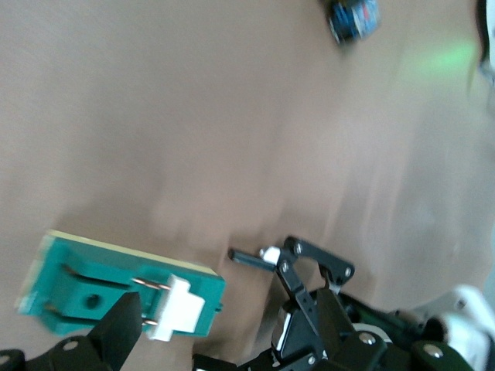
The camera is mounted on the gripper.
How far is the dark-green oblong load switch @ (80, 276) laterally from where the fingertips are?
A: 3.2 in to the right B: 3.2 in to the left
B
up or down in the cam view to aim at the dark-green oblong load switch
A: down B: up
B
